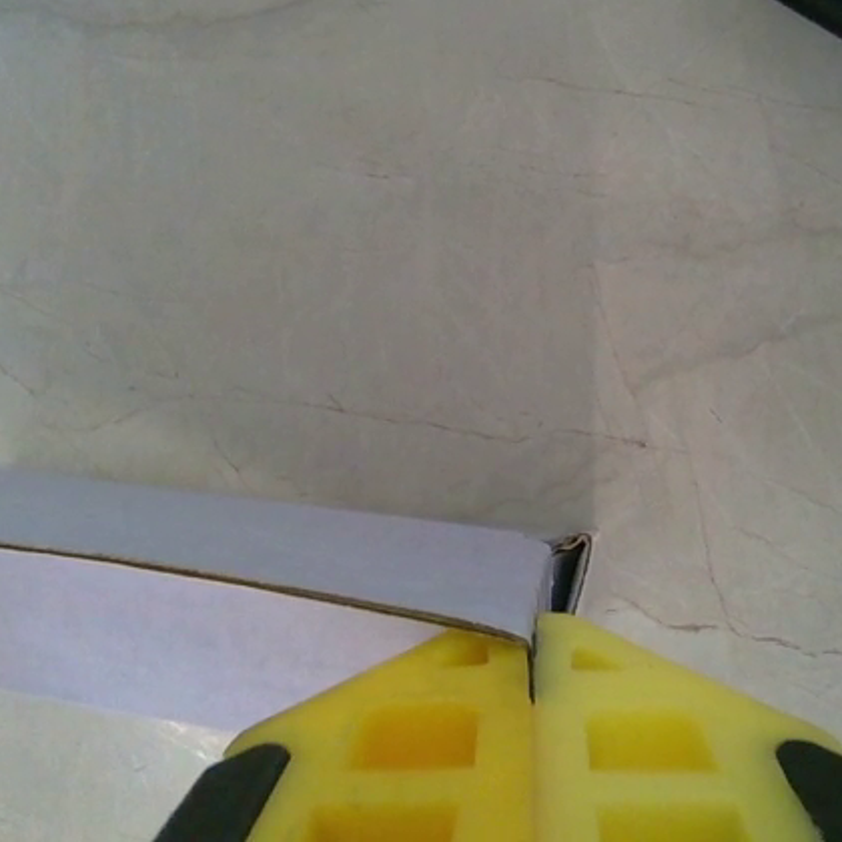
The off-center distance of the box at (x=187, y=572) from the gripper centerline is 39 mm to the left.
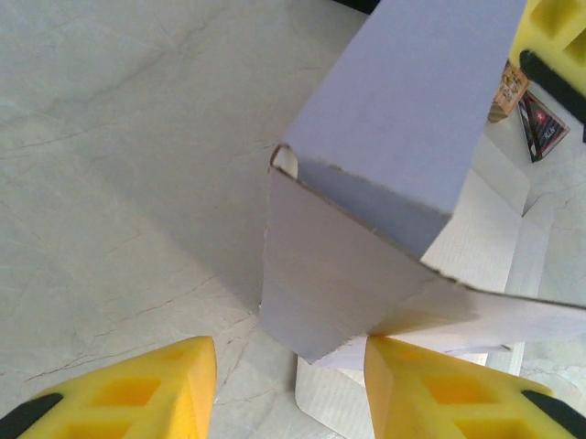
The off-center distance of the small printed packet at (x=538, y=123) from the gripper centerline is 231 mm to the right.
